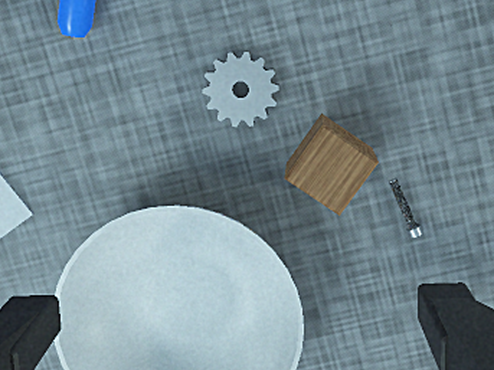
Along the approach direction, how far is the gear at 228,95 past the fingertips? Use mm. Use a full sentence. Projected onto the approach axis, the distance from the fingertips to the gear at 228,95 comes to 275 millimetres.
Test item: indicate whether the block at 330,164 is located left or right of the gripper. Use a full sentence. Horizontally, the block at 330,164 is offset from the gripper to the right.
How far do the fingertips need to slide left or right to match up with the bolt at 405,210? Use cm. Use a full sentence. Laterally, the bolt at 405,210 lies away from the gripper tips by 8.4 centimetres right.
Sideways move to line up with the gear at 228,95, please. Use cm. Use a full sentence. Laterally, the gear at 228,95 lies away from the gripper tips by 2.6 centimetres left.
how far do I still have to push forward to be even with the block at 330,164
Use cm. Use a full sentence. To be level with the block at 330,164, the gripper must still advance 24.2 centimetres.
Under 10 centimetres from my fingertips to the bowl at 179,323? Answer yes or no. No.
